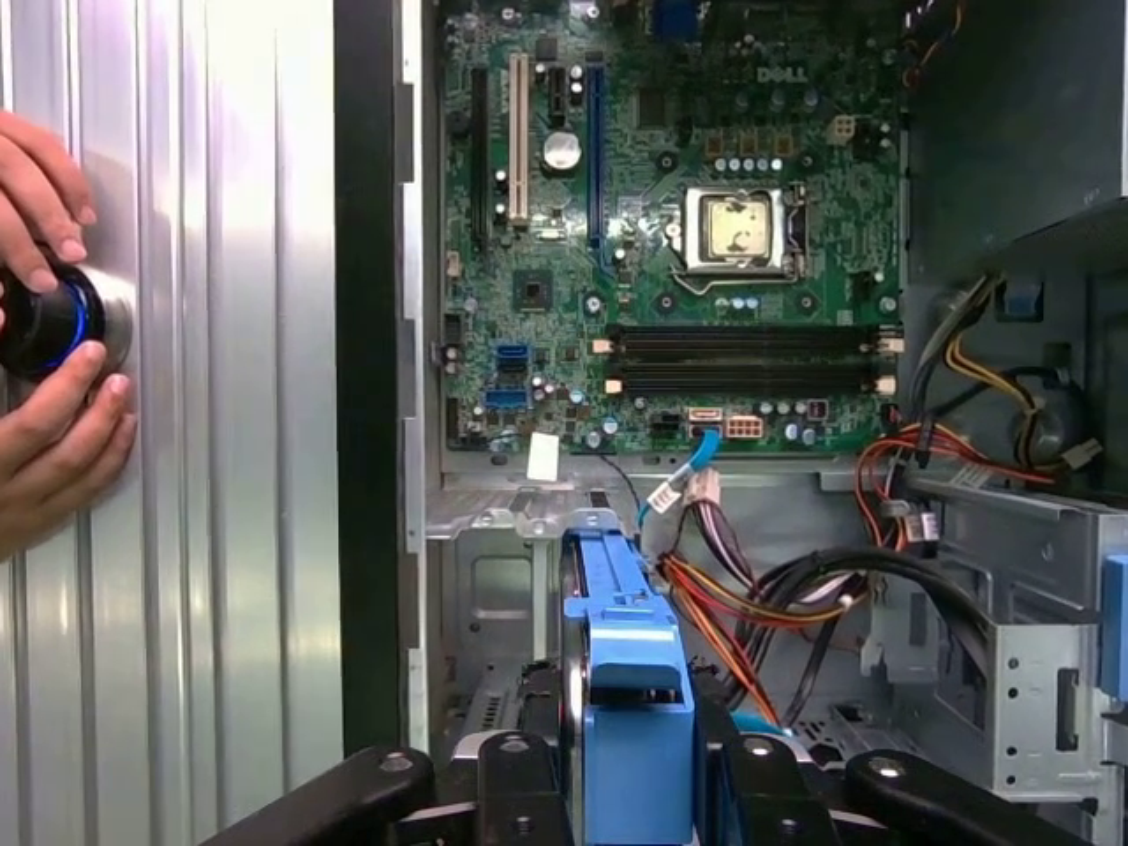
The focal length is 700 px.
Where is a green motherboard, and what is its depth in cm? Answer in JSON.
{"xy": [672, 180], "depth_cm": 37.3}
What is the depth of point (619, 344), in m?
0.369
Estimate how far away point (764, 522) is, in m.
0.389
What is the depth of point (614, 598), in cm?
16.3
